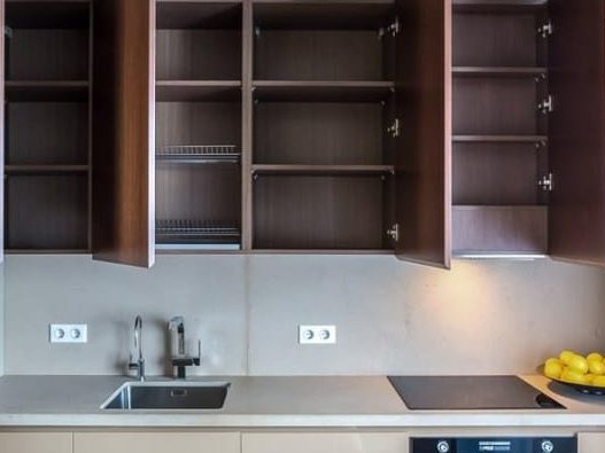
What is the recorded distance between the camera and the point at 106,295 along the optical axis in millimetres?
2564

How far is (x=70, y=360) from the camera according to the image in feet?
8.39

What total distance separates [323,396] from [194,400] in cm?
56

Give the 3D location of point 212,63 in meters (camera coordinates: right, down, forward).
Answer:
(-0.37, -0.68, 2.50)

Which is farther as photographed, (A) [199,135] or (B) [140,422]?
(A) [199,135]

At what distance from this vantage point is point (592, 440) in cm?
204

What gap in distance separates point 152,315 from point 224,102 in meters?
0.95

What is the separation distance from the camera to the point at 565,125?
81.0 inches

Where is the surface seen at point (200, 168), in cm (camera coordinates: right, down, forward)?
(-42, -24, 250)

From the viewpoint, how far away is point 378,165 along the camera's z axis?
2.32 m

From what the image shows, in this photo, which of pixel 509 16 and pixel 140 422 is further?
pixel 509 16

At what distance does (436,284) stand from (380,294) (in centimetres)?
24

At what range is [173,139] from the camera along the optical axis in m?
2.49

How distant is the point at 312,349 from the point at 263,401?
1.44 feet

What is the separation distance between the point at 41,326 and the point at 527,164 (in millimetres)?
2132

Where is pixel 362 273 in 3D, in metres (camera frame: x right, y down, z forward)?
(0.25, 0.20, 2.57)

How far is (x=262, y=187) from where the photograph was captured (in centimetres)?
249

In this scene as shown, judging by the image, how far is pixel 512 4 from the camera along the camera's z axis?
228 centimetres

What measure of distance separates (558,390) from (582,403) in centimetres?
17

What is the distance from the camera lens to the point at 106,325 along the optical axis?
8.40 feet

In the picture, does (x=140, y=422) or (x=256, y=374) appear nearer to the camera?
(x=140, y=422)
